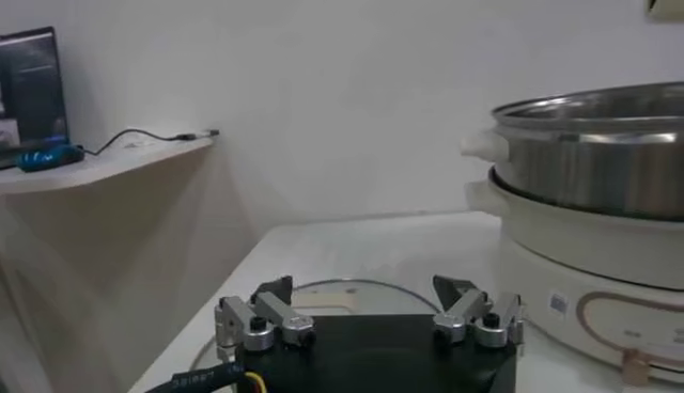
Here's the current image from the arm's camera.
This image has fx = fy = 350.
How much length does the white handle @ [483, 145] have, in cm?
Roughly 4.7 cm.
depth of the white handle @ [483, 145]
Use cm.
34.9 cm, roughly.
